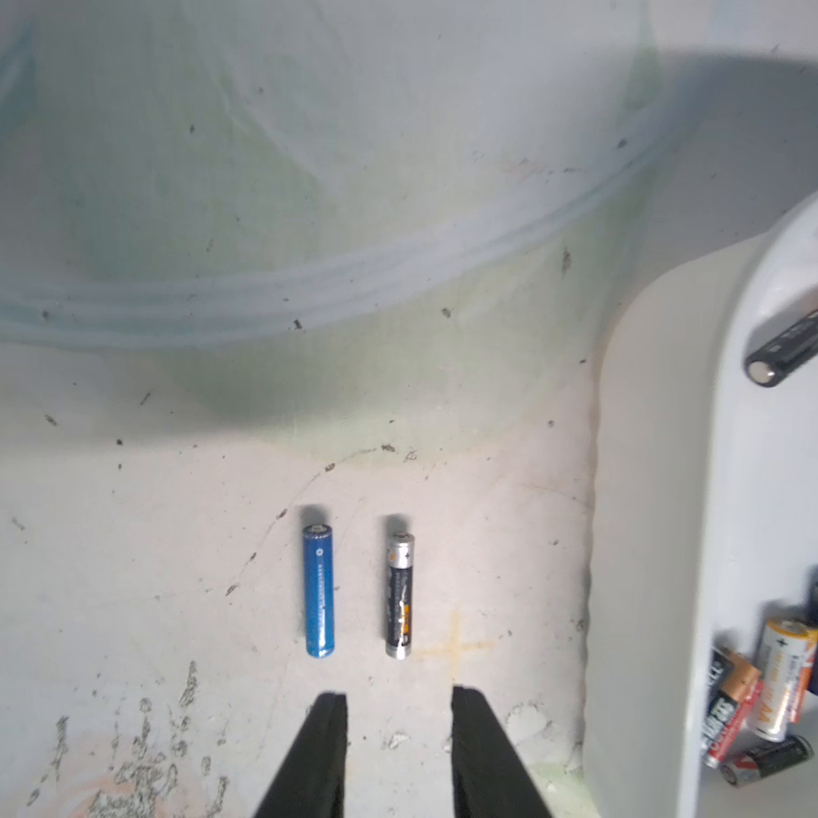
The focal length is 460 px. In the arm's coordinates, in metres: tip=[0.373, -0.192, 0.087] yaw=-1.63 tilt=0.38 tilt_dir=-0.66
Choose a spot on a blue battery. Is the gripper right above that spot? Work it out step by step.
Blue battery: at (319, 592)
Where the gripper would land: (357, 546)
Gap right in the picture ≈ -0.014 m
Gap up in the picture ≈ -0.012 m
Picture right, in the arm's axes = (cos(yaw), sin(yaw)) = (cos(-1.63), sin(-1.63)) = (-0.059, -0.998)
Picture up, in the arm's axes = (-sin(yaw), cos(yaw)) = (0.998, -0.059)
Move = gap right · picture right + gap up · picture up = -0.014 · (-0.059, -0.998) + (-0.012) · (0.998, -0.059) = (-0.011, 0.015) m
Goal = tip + move = (0.373, -0.192) + (-0.011, 0.015) = (0.362, -0.177) m
Length of the move = √((-0.011)² + 0.015²) = 0.019 m
Lined up (within 0.02 m)? 0.019 < 0.02, so yes
